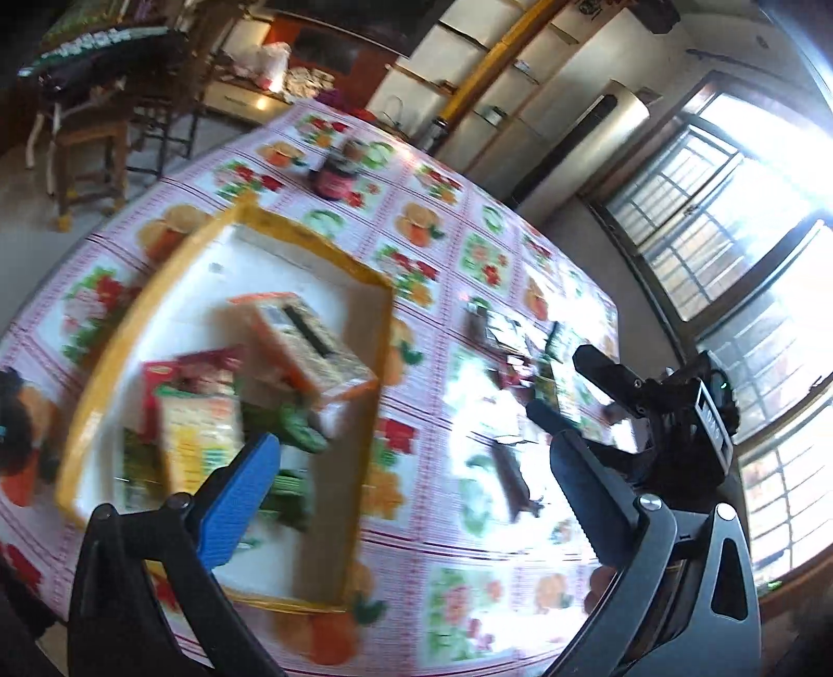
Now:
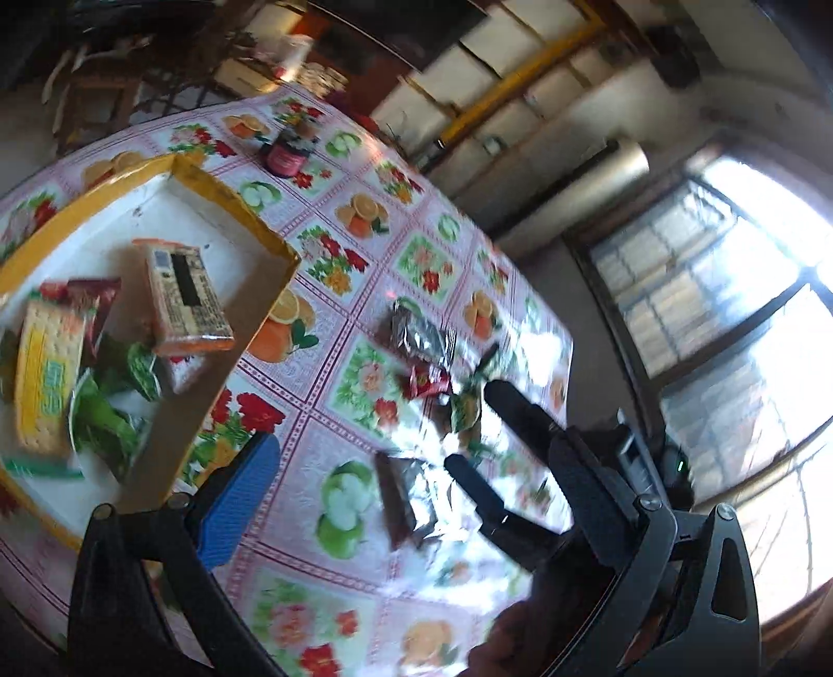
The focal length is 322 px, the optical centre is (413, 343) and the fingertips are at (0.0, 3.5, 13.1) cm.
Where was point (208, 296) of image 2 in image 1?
[333, 342]
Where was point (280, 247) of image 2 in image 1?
[370, 277]
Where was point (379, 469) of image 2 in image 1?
[495, 456]
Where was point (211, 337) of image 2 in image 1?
[358, 382]
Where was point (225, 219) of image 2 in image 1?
[308, 258]
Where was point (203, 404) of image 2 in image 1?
[364, 443]
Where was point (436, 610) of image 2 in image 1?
[551, 565]
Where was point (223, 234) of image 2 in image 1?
[310, 272]
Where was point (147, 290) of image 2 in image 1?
[271, 350]
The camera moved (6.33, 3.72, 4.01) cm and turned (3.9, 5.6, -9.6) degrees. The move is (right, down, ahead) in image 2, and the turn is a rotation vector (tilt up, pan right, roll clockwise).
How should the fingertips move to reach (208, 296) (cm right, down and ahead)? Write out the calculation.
In image 1: (333, 342)
Lens distortion: too large to triangulate
Estimated depth ≈ 19.9 cm
Right of the camera ≈ -15.0 cm
Down from the camera ≈ -3.4 cm
Offset = (right, down, depth) − fingertips = (-15.0, -3.4, 19.9) − (0.0, 3.5, 13.1) = (-15.0, -6.9, 6.8) cm
Is that point where the fingertips would close? no
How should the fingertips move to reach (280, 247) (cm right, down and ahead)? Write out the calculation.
In image 1: (370, 277)
Lens distortion: too large to triangulate
Estimated depth ≈ 27.4 cm
Right of the camera ≈ -12.5 cm
Down from the camera ≈ -9.0 cm
Offset = (right, down, depth) − fingertips = (-12.5, -9.0, 27.4) − (0.0, 3.5, 13.1) = (-12.5, -12.5, 14.3) cm
Is that point where the fingertips would close? no
